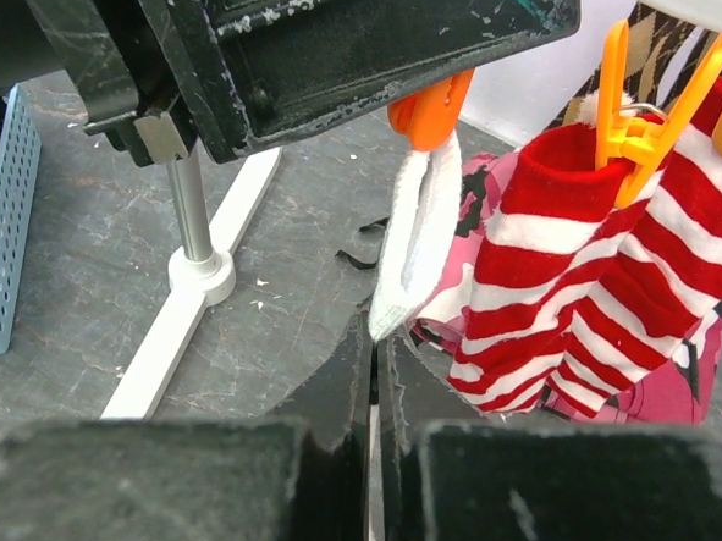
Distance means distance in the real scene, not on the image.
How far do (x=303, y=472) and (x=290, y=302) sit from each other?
0.466m

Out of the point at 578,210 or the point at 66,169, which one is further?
the point at 66,169

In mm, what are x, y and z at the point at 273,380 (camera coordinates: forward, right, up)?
(451, -74, -93)

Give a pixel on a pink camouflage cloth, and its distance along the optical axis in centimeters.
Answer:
[684,374], 44.6 centimeters

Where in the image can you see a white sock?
(418, 233)

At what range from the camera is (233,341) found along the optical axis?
1.542 feet

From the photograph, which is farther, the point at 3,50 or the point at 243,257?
the point at 243,257

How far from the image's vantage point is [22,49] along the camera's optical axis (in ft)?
0.346

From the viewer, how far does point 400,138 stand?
0.649 m

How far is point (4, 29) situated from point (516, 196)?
140 millimetres

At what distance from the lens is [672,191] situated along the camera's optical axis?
0.227m

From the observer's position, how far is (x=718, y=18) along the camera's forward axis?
11.6cm

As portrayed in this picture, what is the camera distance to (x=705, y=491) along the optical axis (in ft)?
0.098

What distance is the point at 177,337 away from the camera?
1.461 ft

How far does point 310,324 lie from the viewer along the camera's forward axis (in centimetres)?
48.7

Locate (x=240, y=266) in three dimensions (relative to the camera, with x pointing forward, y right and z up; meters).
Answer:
(0.517, -0.116, 0.004)

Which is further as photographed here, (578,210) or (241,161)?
(241,161)

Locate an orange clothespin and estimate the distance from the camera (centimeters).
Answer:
(429,110), 12.5 centimeters

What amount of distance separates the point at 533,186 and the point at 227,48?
10.3cm

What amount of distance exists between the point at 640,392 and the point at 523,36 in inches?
15.55
